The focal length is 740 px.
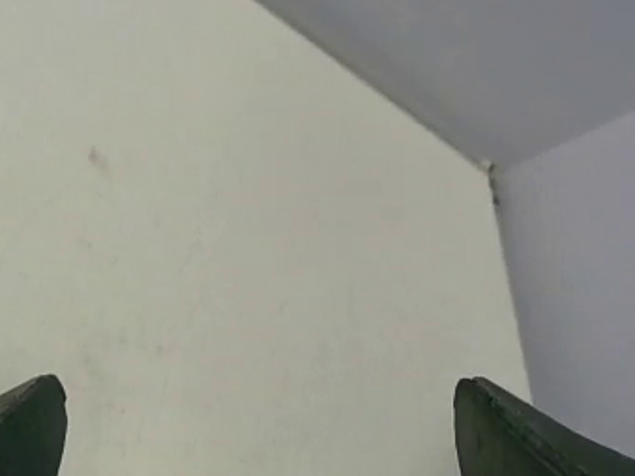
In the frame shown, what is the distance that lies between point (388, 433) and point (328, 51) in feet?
1.468

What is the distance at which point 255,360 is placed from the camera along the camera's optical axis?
52.2 cm

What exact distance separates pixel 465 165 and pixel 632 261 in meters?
0.243

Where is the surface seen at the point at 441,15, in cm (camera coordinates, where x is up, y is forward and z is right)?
(24.0, 83.2, 13.4)

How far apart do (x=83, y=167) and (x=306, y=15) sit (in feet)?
1.402

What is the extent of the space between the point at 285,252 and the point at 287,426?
14.1cm

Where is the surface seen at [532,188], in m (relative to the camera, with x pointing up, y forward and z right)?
(0.069, 1.070, 0.305)

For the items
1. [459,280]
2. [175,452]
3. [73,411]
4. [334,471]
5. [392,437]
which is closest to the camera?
[73,411]

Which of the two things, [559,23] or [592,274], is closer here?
[559,23]

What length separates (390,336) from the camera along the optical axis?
664 mm

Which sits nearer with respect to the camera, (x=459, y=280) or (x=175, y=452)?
(x=175, y=452)

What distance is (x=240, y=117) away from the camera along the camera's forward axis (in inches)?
23.91

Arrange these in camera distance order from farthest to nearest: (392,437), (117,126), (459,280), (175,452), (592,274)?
1. (592,274)
2. (459,280)
3. (392,437)
4. (117,126)
5. (175,452)

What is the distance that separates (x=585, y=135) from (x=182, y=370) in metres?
0.764

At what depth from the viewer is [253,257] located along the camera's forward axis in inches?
22.06

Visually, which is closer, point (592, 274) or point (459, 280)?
point (459, 280)

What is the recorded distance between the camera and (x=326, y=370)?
1.900 feet

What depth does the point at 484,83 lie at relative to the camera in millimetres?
938

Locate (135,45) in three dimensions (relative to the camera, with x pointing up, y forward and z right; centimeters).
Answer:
(13.8, 54.0, -13.2)

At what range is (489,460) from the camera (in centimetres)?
12.5

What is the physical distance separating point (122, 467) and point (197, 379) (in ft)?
0.273

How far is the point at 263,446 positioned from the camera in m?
0.498

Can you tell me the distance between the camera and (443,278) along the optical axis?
30.47 inches
